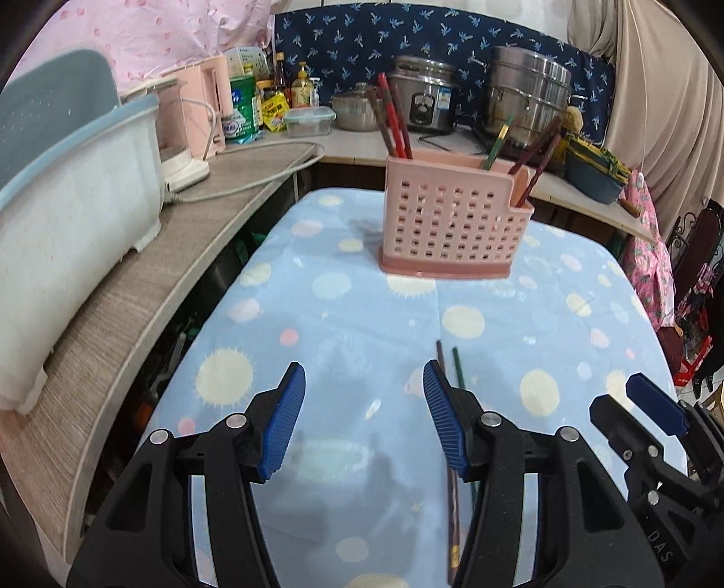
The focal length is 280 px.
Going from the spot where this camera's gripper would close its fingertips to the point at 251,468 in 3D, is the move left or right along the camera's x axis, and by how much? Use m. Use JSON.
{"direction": "left", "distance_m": 0.030}

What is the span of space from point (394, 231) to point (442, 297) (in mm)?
97

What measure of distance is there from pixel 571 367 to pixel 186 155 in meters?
0.703

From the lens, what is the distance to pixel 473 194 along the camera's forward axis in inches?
10.76

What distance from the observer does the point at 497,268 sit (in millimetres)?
346

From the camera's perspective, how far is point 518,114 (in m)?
0.581

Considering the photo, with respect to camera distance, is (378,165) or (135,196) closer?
(135,196)

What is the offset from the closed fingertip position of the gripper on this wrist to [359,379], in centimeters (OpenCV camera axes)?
(-0.4, 4.5, 11.9)

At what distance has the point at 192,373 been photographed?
0.239 metres

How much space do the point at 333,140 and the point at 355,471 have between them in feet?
2.434

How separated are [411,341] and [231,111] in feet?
1.930

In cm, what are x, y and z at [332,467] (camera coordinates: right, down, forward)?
(-2.5, 13.9, 19.1)

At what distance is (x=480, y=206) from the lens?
0.915 ft

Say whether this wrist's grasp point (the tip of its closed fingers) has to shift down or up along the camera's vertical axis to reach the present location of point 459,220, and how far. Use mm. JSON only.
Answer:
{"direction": "up", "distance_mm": 117}

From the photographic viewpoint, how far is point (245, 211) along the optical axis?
1.120 feet

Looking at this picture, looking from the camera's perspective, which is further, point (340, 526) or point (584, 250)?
point (584, 250)

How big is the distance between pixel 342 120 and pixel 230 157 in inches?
15.47

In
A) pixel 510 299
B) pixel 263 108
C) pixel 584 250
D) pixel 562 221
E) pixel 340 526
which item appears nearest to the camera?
pixel 340 526

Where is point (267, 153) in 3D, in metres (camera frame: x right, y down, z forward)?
(-0.202, -0.296, 0.512)

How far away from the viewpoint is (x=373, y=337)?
0.927ft

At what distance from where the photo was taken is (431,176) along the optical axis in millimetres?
259

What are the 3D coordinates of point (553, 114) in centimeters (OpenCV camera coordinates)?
(56.0, -52.7, 54.4)

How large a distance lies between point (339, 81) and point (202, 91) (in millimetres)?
744

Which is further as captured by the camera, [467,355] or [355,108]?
[355,108]

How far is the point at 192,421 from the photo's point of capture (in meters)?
0.203

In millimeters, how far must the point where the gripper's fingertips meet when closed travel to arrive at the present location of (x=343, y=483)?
126

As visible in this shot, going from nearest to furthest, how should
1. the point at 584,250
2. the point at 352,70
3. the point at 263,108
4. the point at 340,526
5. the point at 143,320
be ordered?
the point at 340,526 < the point at 143,320 < the point at 584,250 < the point at 263,108 < the point at 352,70
